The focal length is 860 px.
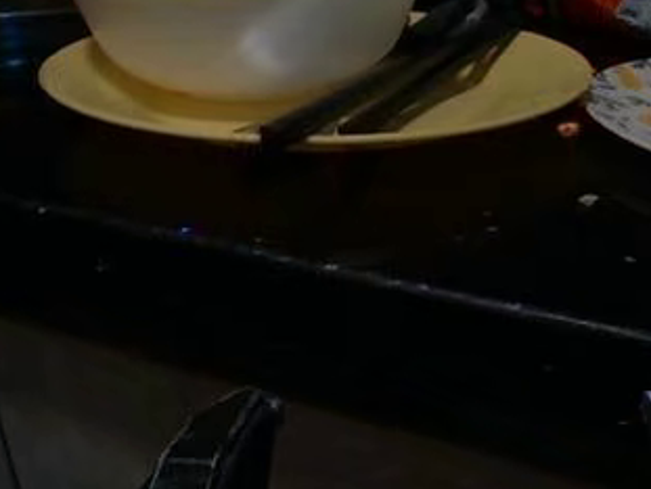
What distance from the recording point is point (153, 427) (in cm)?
30.8

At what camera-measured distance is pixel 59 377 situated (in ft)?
1.06

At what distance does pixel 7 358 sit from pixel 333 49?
0.17 metres

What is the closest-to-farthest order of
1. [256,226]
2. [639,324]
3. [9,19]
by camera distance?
1. [639,324]
2. [256,226]
3. [9,19]

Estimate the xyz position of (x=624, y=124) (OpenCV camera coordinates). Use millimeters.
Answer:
(102, -41, 287)

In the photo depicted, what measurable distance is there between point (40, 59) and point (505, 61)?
0.23 metres

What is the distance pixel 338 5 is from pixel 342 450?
150mm

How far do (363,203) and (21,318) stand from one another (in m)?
0.13

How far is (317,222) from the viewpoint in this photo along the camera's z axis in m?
0.25

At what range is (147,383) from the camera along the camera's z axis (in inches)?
11.73

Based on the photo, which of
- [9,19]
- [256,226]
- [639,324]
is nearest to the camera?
[639,324]

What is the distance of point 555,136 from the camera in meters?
0.31

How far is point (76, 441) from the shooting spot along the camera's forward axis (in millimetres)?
336

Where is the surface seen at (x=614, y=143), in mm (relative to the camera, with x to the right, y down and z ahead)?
(105, -37, 306)

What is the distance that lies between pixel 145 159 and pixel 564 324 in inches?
6.35

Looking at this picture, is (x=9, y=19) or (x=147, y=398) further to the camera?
(x=9, y=19)

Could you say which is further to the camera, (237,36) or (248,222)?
(237,36)

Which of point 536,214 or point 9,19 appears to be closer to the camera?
point 536,214

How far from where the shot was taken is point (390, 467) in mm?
258

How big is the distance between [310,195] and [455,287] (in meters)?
0.07

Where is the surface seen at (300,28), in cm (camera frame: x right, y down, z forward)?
(-0.8, -7.3, 29.8)

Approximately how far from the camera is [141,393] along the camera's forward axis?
302 mm

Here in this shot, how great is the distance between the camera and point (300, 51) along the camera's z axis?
0.30 m
